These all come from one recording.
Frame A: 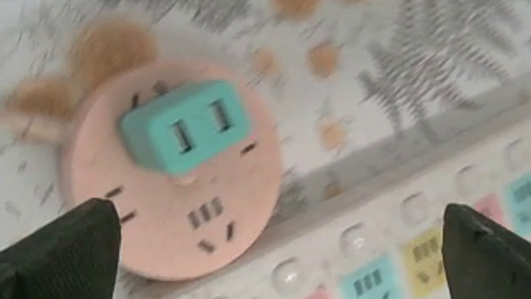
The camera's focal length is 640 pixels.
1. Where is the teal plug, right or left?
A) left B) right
A) left
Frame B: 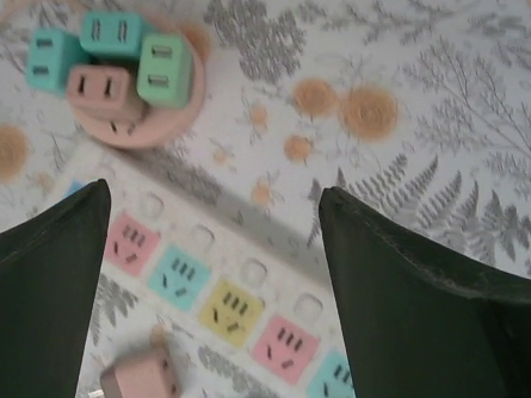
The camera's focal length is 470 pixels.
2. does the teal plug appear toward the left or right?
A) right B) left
B) left
